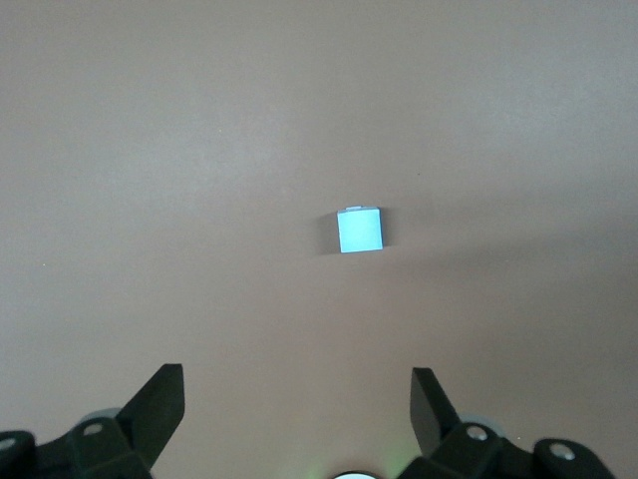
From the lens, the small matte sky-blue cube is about 57cm away.
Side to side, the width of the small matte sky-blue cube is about 6cm.
